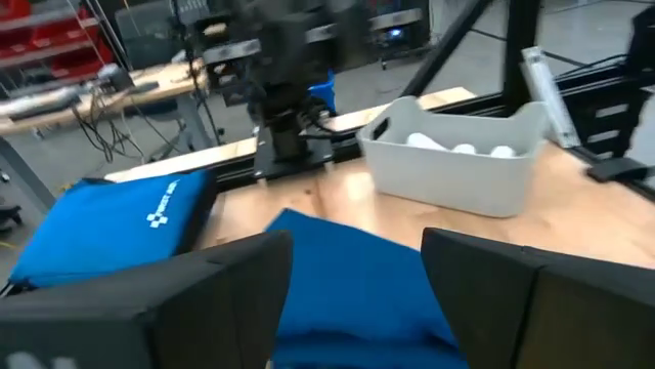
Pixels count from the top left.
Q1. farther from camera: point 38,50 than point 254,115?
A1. Yes.

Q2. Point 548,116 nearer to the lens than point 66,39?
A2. Yes.

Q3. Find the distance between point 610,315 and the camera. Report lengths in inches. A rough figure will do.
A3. About 2 in.

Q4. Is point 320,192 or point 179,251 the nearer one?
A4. Point 179,251.

